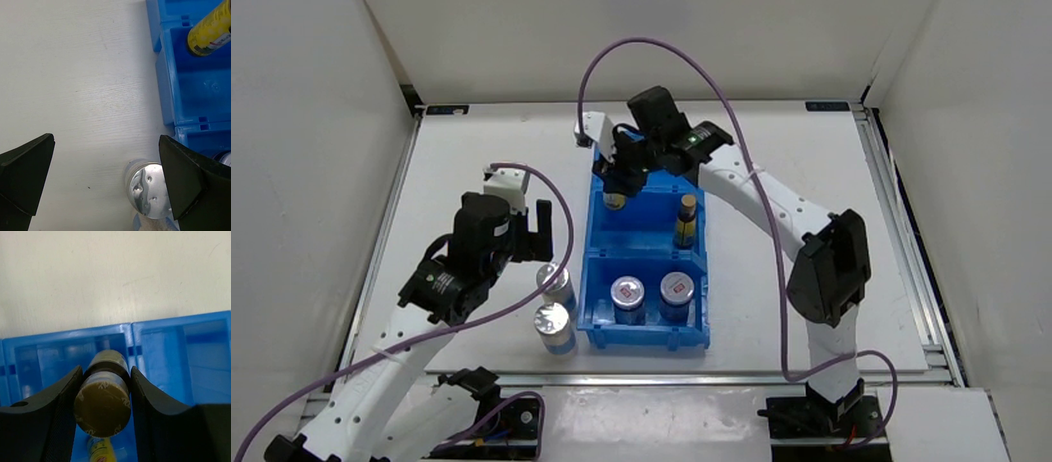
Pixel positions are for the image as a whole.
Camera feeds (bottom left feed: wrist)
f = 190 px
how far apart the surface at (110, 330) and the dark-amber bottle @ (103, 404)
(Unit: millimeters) 147 millimeters
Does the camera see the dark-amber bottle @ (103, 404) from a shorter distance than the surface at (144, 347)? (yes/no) yes
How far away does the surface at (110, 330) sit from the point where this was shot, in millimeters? 231 millimeters
